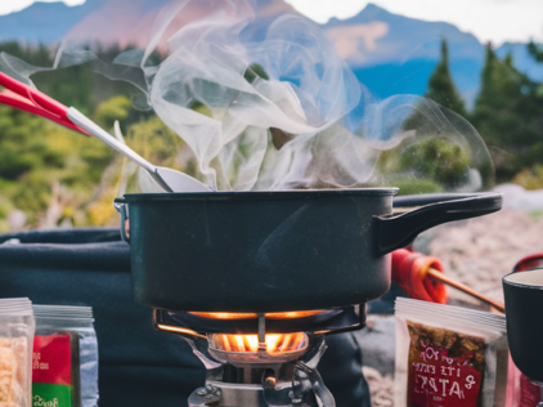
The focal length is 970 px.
how long the black cooking pot near x=276, y=246 in real life
Measure in inches. Approximately 8.9 inches.
From where this photo was taken, how far away is the black cooking pot near x=276, y=246? Measure in inches. Approximately 22.8 inches.
From where this photo was taken, how far away is the black stuff sack near x=119, y=331? Measure in inches. Approximately 35.1 inches.
How far are the black cooking pot near x=276, y=246 and the dried vegetable pouch near x=447, y=390 from each other? Measure in inches. Approximately 9.5 inches.
